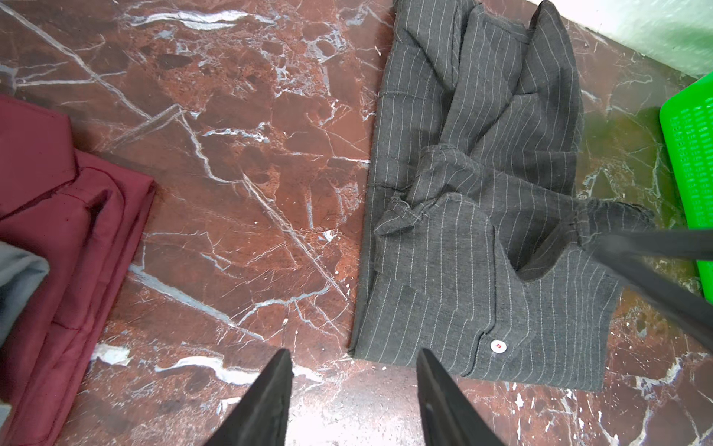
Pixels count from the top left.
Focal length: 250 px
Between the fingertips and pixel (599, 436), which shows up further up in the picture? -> the fingertips
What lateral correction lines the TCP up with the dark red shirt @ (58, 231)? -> left 192mm
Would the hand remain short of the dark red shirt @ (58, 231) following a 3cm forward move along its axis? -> yes
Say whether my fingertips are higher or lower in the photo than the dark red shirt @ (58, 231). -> lower
